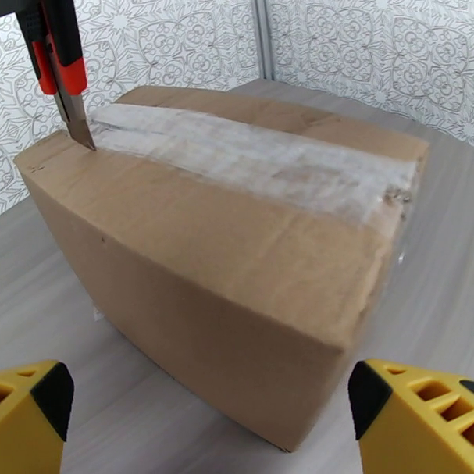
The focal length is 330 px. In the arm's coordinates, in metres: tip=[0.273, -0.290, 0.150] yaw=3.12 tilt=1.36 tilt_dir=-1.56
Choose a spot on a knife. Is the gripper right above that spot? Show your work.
Knife: at (63, 75)
Spot straight below the gripper: (236, 458)
Offset right in the picture ≈ -0.063 m
Offset up in the picture ≈ 0.121 m
Picture right, in the arm's axes = (cos(yaw), sin(yaw)) = (cos(3.12), sin(3.12)) = (-1.000, 0.022)
Picture up, in the arm's axes = (-sin(yaw), cos(yaw)) = (-0.022, -1.000)
Move = offset right * picture right + offset up * picture up = -0.063 * (-1.000, 0.022) + 0.121 * (-0.022, -1.000) = (0.060, -0.122) m
New position = tip + move = (0.273, -0.290) + (0.060, -0.122) = (0.333, -0.412) m
Length of the move = sqrt(0.060^2 + (-0.122)^2) = 0.136 m
Lined up (within 0.02 m)? 0.136 >= 0.02, so no
